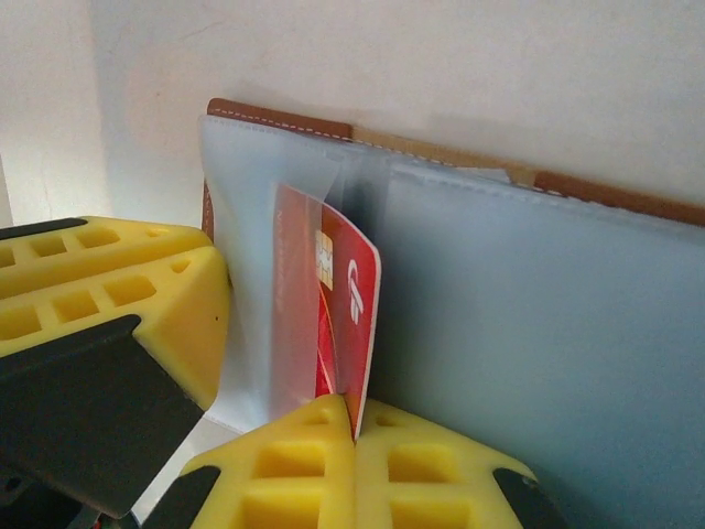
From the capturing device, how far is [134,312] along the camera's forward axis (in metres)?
0.095

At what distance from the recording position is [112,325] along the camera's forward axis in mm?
90

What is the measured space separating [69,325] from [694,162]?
11.1 centimetres

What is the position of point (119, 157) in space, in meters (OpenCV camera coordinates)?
(-0.111, -0.051, 0.206)

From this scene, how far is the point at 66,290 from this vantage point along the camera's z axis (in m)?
0.098

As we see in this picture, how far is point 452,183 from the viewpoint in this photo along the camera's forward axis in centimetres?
7.9

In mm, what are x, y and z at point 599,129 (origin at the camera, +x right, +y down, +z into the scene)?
(36, -20, 62)

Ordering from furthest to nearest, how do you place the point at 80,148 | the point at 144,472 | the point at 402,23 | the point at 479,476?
the point at 80,148, the point at 144,472, the point at 402,23, the point at 479,476

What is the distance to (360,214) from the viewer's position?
8.9cm

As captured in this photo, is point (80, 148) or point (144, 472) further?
point (80, 148)

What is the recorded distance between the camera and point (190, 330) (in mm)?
104

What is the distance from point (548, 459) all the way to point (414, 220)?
4.8 cm

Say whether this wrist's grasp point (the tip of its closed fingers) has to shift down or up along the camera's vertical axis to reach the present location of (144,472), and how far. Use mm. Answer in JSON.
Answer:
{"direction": "down", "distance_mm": 18}

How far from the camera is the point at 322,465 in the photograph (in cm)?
7.2

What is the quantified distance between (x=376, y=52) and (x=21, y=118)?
1.305 feet

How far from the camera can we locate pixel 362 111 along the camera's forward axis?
0.094m

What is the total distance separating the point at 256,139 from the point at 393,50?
40 mm

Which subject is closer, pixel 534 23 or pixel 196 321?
pixel 534 23

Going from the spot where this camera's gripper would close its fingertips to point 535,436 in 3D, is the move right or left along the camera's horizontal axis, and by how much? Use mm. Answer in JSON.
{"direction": "right", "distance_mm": 31}

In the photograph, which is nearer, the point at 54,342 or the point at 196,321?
the point at 54,342

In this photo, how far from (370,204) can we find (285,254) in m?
0.028

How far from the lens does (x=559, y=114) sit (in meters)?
0.066

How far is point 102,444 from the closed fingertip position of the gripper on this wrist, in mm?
57

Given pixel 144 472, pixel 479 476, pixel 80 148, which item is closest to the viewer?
pixel 479 476

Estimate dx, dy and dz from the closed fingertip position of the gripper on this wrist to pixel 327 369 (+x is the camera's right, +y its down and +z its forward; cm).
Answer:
(-0.6, -1.0, 0.2)

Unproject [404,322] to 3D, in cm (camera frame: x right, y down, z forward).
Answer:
(1.1, 1.2, 8.6)

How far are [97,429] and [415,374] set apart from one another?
6.9 cm
